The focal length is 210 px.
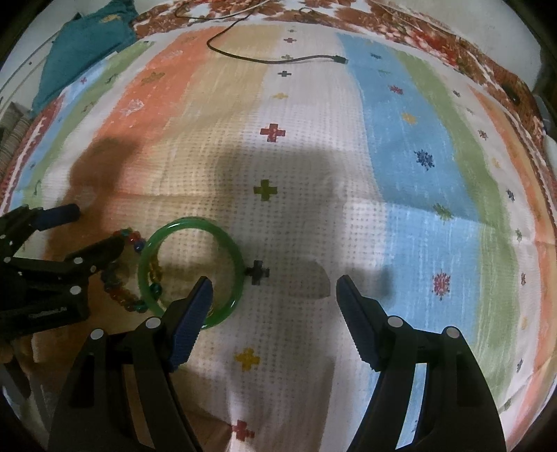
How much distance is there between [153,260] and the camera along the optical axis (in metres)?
0.13

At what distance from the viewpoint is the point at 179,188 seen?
0.15m

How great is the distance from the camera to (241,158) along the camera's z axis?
0.515 ft

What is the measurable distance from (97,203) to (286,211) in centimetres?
17.7

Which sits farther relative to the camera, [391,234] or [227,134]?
[227,134]

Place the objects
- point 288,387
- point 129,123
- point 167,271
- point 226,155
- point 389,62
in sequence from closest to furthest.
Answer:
point 288,387 → point 167,271 → point 226,155 → point 129,123 → point 389,62

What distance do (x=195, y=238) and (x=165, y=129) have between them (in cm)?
12.3

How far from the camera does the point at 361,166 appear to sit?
156 mm

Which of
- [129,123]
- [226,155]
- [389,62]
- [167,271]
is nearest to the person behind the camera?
[167,271]

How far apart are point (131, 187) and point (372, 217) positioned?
0.19 m

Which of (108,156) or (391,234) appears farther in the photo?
(108,156)

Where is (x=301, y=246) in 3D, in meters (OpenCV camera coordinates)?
(0.015, 0.012, 0.135)

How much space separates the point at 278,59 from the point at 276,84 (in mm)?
68

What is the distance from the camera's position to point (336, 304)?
0.402 feet

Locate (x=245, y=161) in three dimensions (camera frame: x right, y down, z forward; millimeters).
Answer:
(-25, -50, 156)

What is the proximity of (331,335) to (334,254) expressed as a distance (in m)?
0.05

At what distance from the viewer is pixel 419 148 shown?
16.6cm

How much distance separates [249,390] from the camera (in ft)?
0.34

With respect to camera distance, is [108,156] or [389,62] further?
[389,62]

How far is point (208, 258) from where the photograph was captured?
0.443ft

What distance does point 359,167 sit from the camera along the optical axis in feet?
0.51

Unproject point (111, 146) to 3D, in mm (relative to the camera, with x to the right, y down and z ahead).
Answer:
(-181, -89, 169)

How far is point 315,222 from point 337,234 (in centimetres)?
1.7
